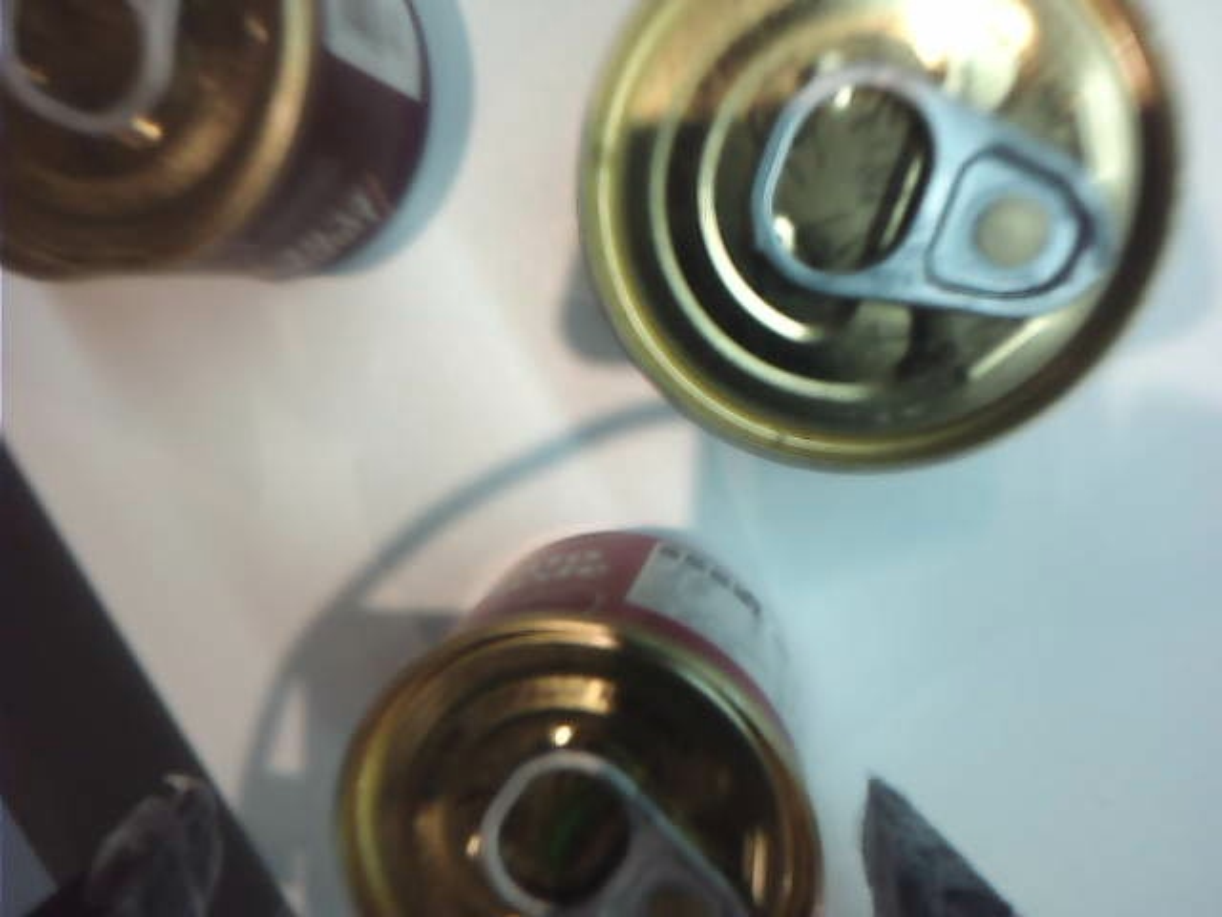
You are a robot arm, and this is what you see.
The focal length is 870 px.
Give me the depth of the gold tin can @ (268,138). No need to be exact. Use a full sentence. The estimated depth of the gold tin can @ (268,138) from the camera is 9cm.
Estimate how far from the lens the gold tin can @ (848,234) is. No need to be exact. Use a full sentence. The camera's distance to the gold tin can @ (848,234) comes out to 8cm.
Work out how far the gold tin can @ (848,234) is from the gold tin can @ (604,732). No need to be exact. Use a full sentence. The distance of the gold tin can @ (848,234) from the gold tin can @ (604,732) is about 6cm.
